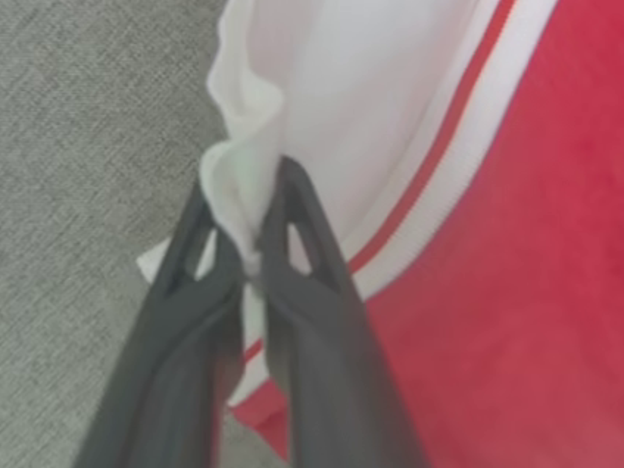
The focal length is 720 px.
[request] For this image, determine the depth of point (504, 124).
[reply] The camera is 16.7 cm from point (504, 124).
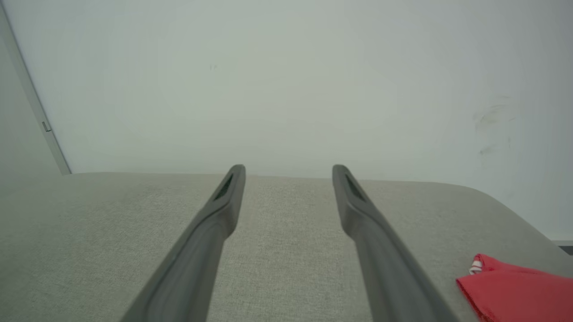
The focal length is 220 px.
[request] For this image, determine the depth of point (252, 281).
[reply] The camera is 24.8 cm from point (252, 281).
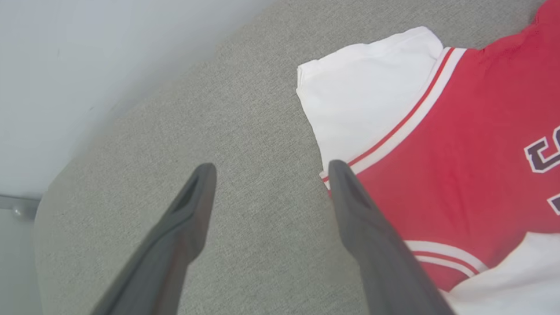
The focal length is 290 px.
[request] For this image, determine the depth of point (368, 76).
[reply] The camera is 27.8 cm from point (368, 76).
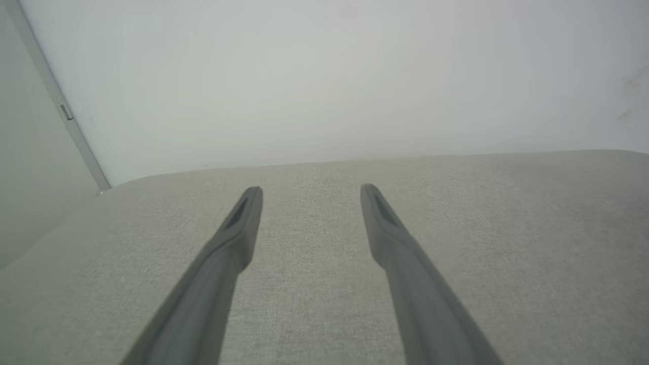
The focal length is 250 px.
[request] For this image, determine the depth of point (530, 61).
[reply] The camera is 53.8 cm from point (530, 61).
